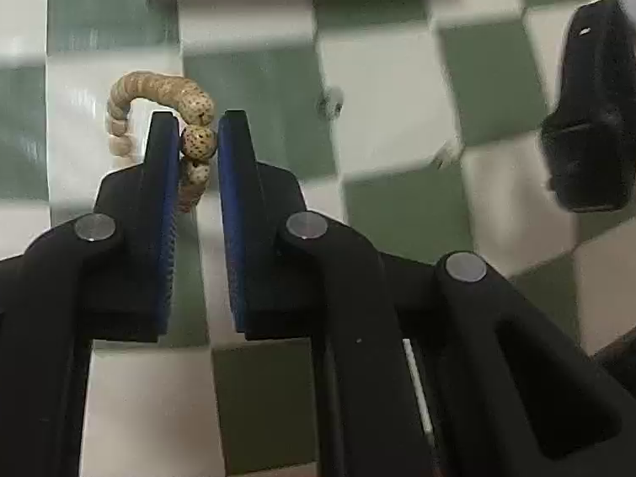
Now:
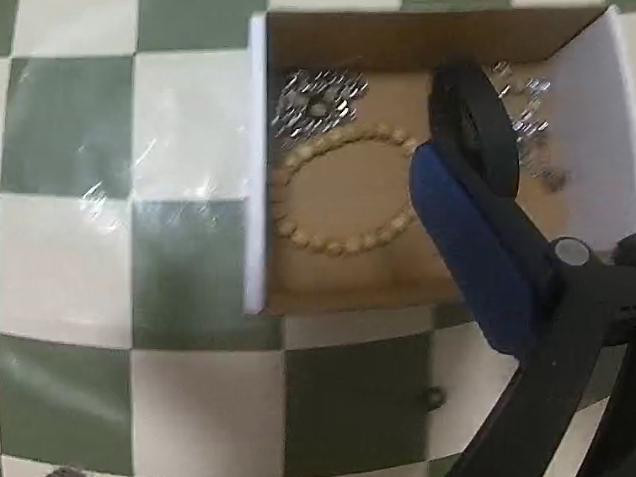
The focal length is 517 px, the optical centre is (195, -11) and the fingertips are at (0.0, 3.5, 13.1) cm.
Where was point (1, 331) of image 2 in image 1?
out of view
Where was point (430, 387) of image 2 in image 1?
[325, 95]
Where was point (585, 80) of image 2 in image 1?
out of view
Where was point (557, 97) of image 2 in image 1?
out of view
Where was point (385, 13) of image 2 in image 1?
out of view
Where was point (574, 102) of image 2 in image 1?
out of view
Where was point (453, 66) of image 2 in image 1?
out of view
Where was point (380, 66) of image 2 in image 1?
out of view
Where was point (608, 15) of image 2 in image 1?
out of view
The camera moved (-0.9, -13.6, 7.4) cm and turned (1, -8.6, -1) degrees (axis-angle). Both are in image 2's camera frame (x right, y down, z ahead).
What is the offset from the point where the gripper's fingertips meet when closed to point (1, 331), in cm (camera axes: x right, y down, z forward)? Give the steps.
Same point in image 1: out of view, so can't triangulate
Estimated depth ≈ 21.8 cm
Right of the camera ≈ -10.4 cm
Down from the camera ≈ 18.3 cm
Offset = (right, down, depth) − fingertips = (-10.4, 18.3, 21.8) − (0.0, 3.5, 13.1) = (-10.4, 14.8, 8.7) cm
Would closing now pinch that exact spot? no
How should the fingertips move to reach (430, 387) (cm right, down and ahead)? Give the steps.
Same point in image 1: (325, 95)
Lens distortion: too large to triangulate
Estimated depth ≈ 18.2 cm
Right of the camera ≈ 11.8 cm
Down from the camera ≈ 20.0 cm
Offset = (right, down, depth) − fingertips = (11.8, 20.0, 18.2) − (0.0, 3.5, 13.1) = (11.8, 16.5, 5.1) cm
Would closing now pinch that exact spot? no
